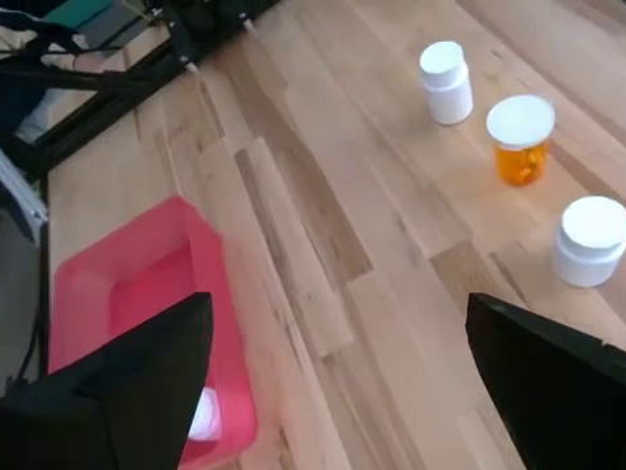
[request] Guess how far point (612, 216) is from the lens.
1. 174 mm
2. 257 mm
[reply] 2. 257 mm
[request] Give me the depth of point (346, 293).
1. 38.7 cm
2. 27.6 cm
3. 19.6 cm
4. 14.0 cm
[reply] 1. 38.7 cm
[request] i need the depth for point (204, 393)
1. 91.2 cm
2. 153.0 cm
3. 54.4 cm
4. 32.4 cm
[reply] 4. 32.4 cm
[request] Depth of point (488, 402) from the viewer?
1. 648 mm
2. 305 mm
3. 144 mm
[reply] 2. 305 mm
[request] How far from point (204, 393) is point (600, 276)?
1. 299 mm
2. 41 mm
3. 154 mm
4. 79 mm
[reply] 1. 299 mm
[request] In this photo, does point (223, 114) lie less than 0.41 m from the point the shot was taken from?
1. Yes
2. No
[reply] 2. No
